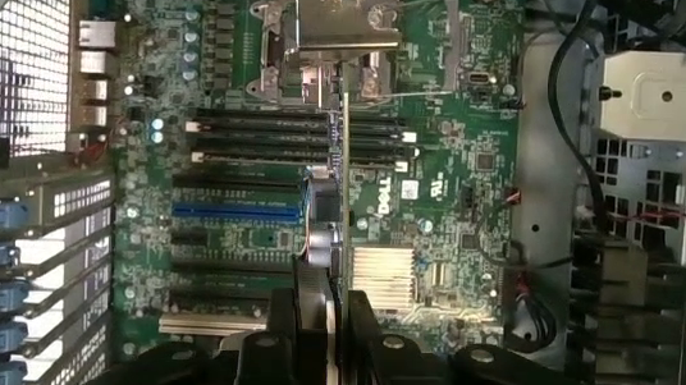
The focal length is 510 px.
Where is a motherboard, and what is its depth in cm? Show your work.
Location: (220, 141)
Endpoints: (111, 140), (516, 133)
Size in the image = sqrt((516 - 111)^2 + (140 - 133)^2) = 405 px
True size ≈ 28.6 cm
Distance = focal length * true size / size in the image = 510 * 28.6 / 405 = 36.0 cm
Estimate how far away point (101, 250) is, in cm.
34.0
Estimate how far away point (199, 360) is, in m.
0.098
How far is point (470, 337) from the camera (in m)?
0.359
